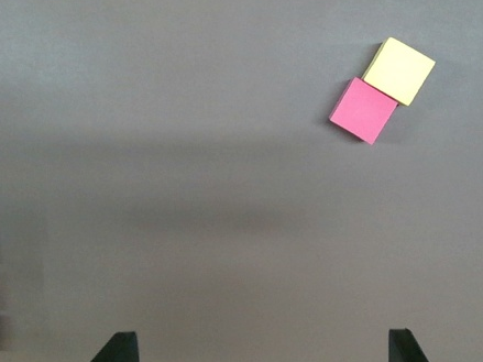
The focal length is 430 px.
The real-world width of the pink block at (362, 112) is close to 6 cm.
